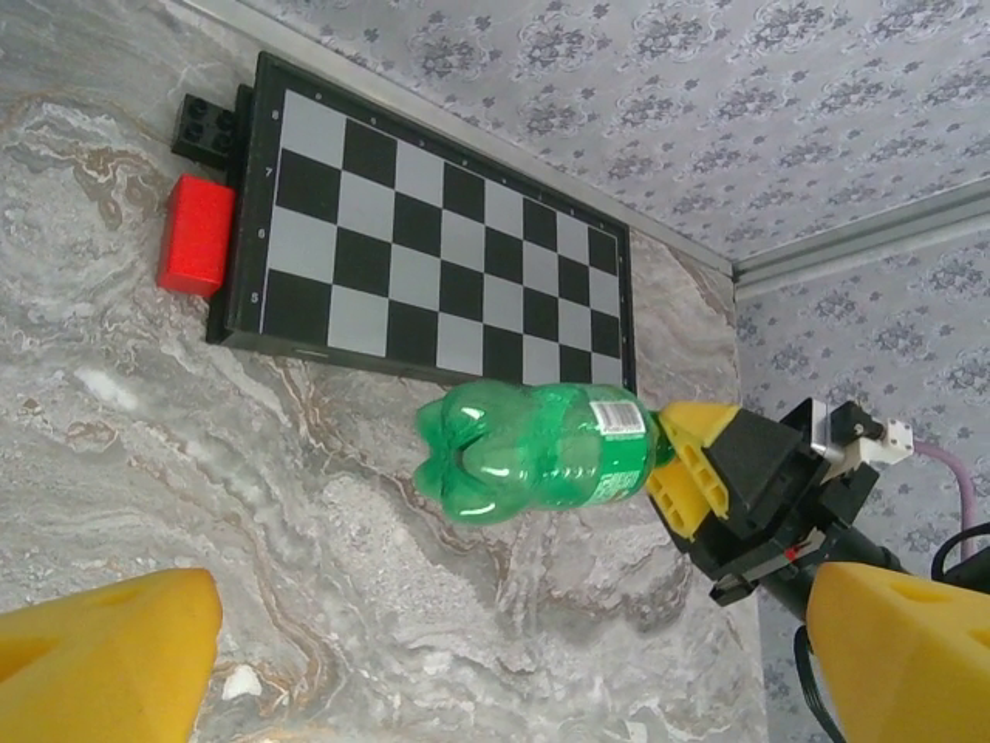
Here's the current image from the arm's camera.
Input: To shift the view from the black block @ (206, 127) toward the green bottle @ (542, 455), should the camera pan left or right?
Output: right
Input: Would nudging the red block @ (195, 232) a little to the left in the camera's view make the gap between the red block @ (195, 232) and the gripper larger or smaller?
Output: larger
Input: On a mirror-reversed display of this view, which side of the green bottle @ (542, 455) would the red block @ (195, 232) show up on, right or left?
Output: right
Input: Is the black block @ (206, 127) inside a full-height crop that spans from the image's right edge to the gripper?
Output: no
